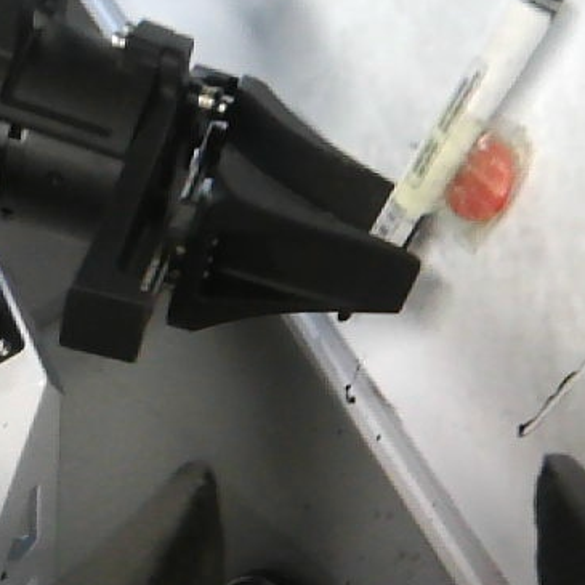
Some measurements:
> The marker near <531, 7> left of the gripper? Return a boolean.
False
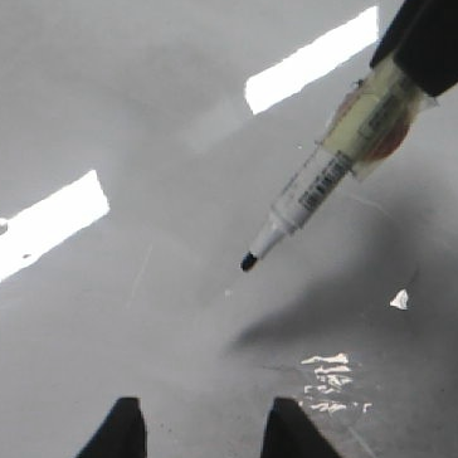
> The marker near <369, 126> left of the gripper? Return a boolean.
False
